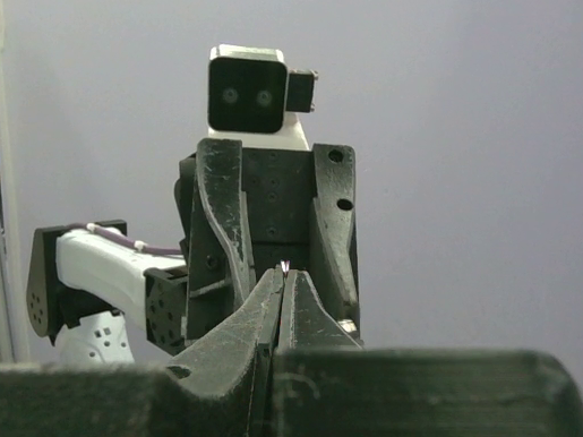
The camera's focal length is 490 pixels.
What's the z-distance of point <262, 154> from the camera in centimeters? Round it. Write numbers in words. twenty-four centimetres
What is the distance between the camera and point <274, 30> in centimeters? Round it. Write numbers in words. seventy-nine centimetres
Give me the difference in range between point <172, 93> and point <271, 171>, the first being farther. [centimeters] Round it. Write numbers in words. fifty-five centimetres
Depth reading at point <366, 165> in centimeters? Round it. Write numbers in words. eighty centimetres
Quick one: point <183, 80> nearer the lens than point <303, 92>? no
